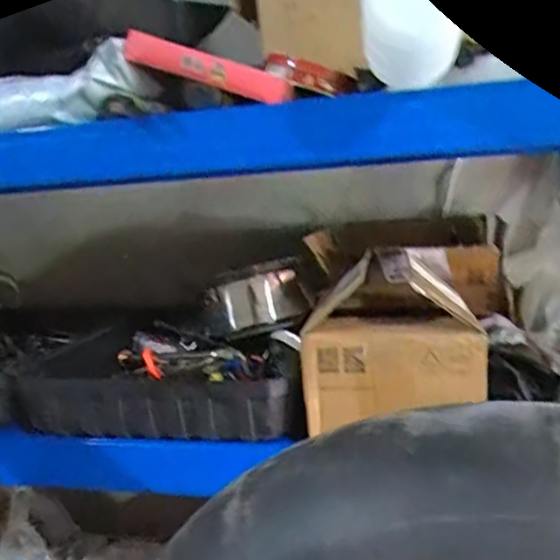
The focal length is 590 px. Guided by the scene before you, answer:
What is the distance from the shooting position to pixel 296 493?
294mm

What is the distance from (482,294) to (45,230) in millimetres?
642

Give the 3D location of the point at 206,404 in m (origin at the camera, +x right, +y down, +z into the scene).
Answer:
(-0.067, 0.113, 0.537)

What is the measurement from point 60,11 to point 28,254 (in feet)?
1.45

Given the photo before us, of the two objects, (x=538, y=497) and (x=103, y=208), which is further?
(x=103, y=208)

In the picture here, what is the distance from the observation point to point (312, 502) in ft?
0.94

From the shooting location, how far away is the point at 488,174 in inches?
32.37

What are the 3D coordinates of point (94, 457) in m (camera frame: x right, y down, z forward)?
(-0.178, 0.171, 0.568)

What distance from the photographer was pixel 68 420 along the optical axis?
579 millimetres

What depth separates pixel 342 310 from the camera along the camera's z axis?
57.8cm

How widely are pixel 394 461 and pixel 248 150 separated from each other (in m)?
0.33

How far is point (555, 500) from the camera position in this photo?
24.2 cm

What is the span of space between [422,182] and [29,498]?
0.76m

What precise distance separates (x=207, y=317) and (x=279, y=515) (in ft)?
1.40

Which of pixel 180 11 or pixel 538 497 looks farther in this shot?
pixel 180 11

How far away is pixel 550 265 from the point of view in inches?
27.64

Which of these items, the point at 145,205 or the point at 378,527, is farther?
the point at 145,205

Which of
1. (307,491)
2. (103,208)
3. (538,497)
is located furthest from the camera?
(103,208)

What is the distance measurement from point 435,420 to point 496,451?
0.114ft

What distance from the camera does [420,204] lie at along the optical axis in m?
0.83

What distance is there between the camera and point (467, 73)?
496 millimetres

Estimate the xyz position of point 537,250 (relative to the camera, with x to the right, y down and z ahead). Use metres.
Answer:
(0.323, -0.037, 0.741)

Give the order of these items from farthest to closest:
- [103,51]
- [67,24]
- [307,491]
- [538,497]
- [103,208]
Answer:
[103,208], [67,24], [103,51], [307,491], [538,497]
